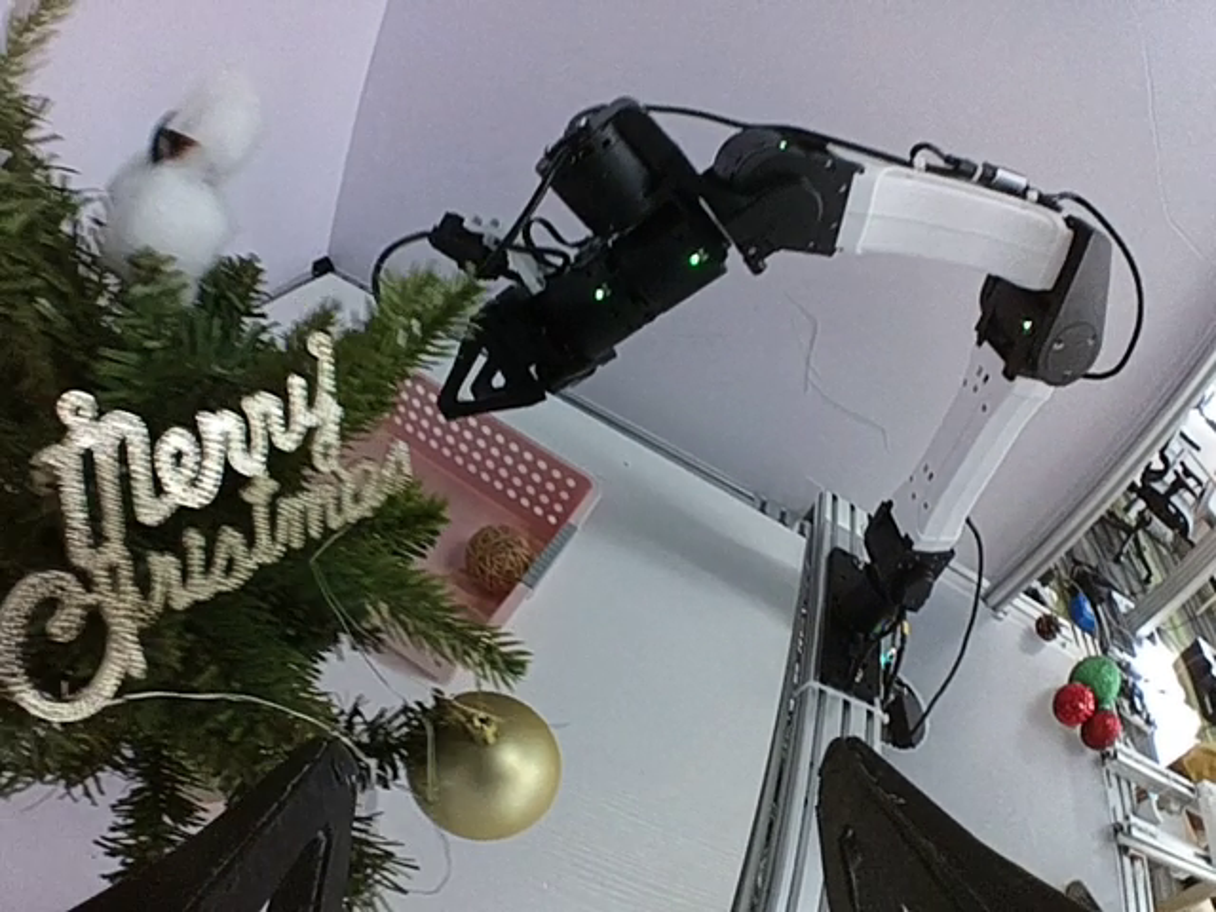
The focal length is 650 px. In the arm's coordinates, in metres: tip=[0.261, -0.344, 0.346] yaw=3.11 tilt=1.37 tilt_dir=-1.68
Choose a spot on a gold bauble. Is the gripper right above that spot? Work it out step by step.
Gold bauble: pixel (489, 764)
Where the gripper would land: below the picture
Offset right in the picture ≈ 0.006 m
Offset up in the picture ≈ 0.049 m
Picture right, in the arm's axes = (cos(yaw), sin(yaw)) = (cos(3.11), sin(3.11)) = (-1.000, 0.032)
Picture up, in the arm's axes = (-sin(yaw), cos(yaw)) = (-0.032, -1.000)
Move = offset right * picture right + offset up * picture up = 0.006 * (-1.000, 0.032) + 0.049 * (-0.032, -1.000) = (-0.008, -0.049) m
New position = tip + move = (0.261, -0.344) + (-0.008, -0.049) = (0.253, -0.393) m
Distance to move = sqrt((-0.008)^2 + (-0.049)^2) = 0.050 m
Lined up (within 0.02 m)? 0.050 >= 0.02, so no
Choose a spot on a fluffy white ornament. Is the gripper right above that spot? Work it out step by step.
Fluffy white ornament: pixel (181, 181)
Where the gripper would land: below the picture
Offset right in the picture ≈ -0.113 m
Offset up in the picture ≈ 0.088 m
Picture right, in the arm's axes = (cos(yaw), sin(yaw)) = (cos(3.11), sin(3.11)) = (-1.000, 0.032)
Picture up, in the arm's axes = (-sin(yaw), cos(yaw)) = (-0.032, -1.000)
Move = offset right * picture right + offset up * picture up = -0.113 * (-1.000, 0.032) + 0.088 * (-0.032, -1.000) = (0.110, -0.092) m
New position = tip + move = (0.261, -0.344) + (0.110, -0.092) = (0.371, -0.436) m
Distance to move = sqrt(0.110^2 + (-0.092)^2) = 0.143 m
Lined up (within 0.02 m)? 0.143 >= 0.02, so no
